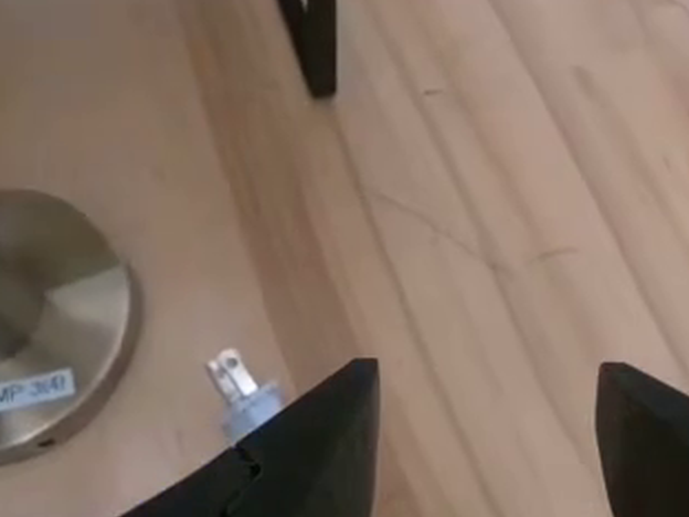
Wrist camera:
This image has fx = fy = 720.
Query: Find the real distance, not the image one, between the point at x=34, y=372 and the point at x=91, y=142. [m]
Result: 0.101 meters
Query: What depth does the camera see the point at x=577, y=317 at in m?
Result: 0.278 meters
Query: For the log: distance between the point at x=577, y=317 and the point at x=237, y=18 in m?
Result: 0.201 meters
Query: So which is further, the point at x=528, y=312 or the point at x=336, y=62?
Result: the point at x=336, y=62
